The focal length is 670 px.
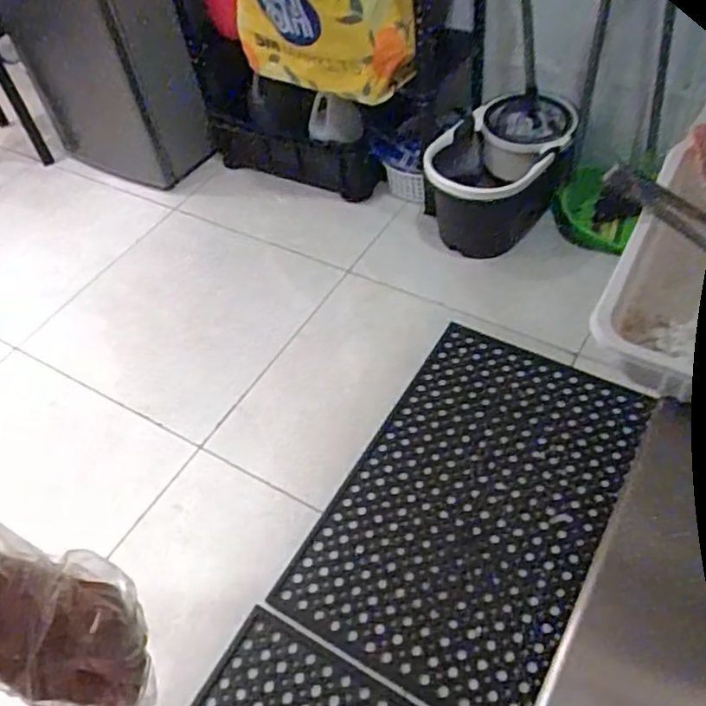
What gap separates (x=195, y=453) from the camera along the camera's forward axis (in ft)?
4.611

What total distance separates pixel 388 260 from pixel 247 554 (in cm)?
88.2

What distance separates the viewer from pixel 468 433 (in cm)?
137.5

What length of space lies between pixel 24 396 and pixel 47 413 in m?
0.078

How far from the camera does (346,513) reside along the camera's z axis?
128.0cm

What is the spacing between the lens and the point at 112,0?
5.845 ft

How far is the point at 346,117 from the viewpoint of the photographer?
171.0 cm

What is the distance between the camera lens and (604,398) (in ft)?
4.556

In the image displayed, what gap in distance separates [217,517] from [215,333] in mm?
514

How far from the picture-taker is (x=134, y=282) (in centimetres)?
175.4

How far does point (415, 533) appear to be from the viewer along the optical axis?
4.066 ft

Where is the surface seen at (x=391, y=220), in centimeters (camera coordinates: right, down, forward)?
(10.6, -36.5, 183.7)

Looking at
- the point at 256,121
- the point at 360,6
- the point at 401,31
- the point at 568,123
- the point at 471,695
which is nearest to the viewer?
the point at 471,695

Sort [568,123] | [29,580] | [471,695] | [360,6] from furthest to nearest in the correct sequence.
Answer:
[568,123], [360,6], [471,695], [29,580]

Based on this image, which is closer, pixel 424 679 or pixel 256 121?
pixel 424 679

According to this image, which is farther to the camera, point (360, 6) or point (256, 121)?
point (256, 121)

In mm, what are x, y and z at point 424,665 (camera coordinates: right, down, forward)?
(117, 512, 1095)

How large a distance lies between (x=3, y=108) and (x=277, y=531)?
69.23 inches

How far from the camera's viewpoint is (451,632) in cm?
112.2

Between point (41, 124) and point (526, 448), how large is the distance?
1869 millimetres

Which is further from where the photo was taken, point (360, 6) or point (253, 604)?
point (360, 6)

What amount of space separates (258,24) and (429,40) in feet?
1.350

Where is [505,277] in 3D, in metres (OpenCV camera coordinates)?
(0.390, -0.193, 1.710)
